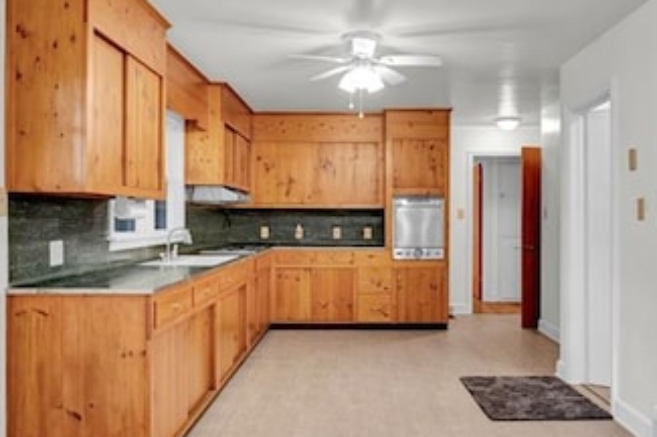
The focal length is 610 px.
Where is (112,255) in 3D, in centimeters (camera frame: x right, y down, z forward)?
(-132, 23, 387)

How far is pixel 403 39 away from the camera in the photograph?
400 cm

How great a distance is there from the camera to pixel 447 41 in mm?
4023

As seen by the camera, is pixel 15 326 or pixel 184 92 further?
pixel 184 92

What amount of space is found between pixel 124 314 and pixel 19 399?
57 cm

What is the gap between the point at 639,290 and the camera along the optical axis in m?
3.31

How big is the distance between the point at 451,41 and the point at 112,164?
2.28m

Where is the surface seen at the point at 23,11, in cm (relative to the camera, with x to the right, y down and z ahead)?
(-132, -90, 279)

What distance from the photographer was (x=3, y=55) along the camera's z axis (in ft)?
9.07

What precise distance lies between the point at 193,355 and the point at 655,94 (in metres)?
2.96

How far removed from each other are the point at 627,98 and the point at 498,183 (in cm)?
550

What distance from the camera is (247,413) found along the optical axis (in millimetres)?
3840

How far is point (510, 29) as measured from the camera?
375cm

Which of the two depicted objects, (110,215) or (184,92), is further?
(184,92)

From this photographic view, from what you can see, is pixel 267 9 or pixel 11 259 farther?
pixel 267 9

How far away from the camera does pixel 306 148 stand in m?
6.99

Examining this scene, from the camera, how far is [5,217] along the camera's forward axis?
108 inches

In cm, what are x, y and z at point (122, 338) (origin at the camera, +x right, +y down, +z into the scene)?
(-90, 53, 277)

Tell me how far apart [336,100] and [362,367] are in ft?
8.89

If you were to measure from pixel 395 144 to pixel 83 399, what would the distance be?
15.0 feet

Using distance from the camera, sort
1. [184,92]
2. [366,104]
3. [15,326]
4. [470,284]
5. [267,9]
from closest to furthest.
[15,326], [267,9], [184,92], [366,104], [470,284]

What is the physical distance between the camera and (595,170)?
438 centimetres

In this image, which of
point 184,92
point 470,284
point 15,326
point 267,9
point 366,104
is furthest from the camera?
point 470,284
